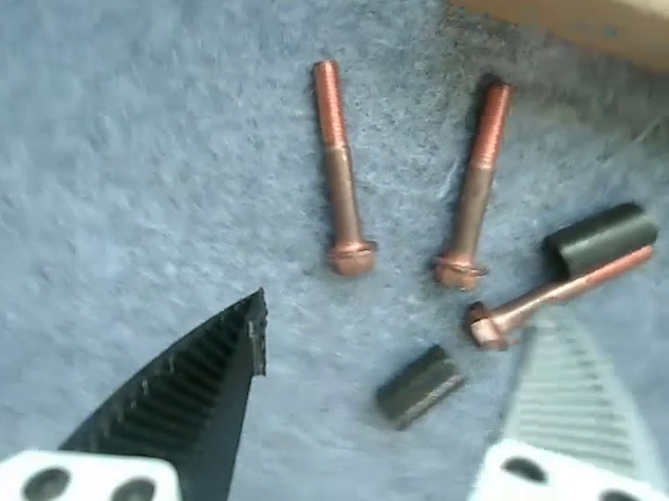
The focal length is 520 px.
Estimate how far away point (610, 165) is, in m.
0.19
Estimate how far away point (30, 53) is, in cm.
17.8
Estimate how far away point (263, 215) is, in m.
0.19
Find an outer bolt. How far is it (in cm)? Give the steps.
Location: (339, 171)
Endpoints: (335, 63), (353, 275)
Span in the image = sqrt((353 - 335)**2 + (275 - 63)**2) = 213 px
True span ~ 7.5 cm
Distance from the camera = focal length * true span / span in the image = 520 * 7.5 / 213 = 18.3 cm
